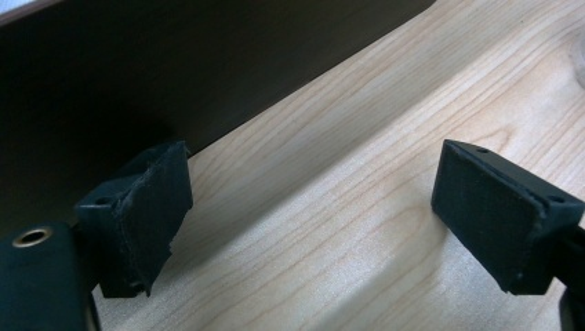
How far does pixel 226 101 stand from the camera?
0.095m

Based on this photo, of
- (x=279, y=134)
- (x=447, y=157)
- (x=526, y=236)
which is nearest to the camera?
(x=526, y=236)

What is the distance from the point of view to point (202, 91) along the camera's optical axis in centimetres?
8.4

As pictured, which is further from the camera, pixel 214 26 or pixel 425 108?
pixel 425 108

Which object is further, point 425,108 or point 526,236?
point 425,108

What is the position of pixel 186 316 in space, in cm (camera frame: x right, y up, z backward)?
(-3.1, -4.4, -8.7)

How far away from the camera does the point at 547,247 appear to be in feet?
0.203

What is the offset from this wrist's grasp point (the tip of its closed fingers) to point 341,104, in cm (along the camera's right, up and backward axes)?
(0.9, 2.6, -0.5)

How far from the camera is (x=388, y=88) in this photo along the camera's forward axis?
0.394 ft

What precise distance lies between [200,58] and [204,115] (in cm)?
2.2

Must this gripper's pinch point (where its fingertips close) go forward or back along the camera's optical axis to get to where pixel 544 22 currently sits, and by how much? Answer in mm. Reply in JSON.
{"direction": "forward", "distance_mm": 25}

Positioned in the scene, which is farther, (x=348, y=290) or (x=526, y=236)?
(x=348, y=290)

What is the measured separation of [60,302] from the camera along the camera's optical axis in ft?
0.147

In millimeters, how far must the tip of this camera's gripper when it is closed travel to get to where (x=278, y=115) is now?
26

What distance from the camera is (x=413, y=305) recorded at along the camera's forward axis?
8.8 centimetres

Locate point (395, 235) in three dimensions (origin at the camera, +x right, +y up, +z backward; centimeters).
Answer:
(3.3, -2.2, -9.7)

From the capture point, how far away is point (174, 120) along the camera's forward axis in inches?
3.37

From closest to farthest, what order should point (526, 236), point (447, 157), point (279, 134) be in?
point (526, 236) → point (447, 157) → point (279, 134)

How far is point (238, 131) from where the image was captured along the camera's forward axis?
4.38 inches

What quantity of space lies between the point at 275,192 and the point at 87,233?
0.181 ft

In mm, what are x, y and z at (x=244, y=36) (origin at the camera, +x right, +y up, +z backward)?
(-13, 34, -79)

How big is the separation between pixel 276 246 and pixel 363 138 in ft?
0.164

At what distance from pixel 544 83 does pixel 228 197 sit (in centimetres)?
13.5

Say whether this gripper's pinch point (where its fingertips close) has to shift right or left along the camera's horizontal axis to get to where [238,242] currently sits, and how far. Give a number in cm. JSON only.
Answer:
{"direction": "left", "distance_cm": 2.7}

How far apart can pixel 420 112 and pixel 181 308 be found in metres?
0.107

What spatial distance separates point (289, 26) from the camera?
8.7 centimetres

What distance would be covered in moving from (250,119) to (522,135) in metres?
0.103
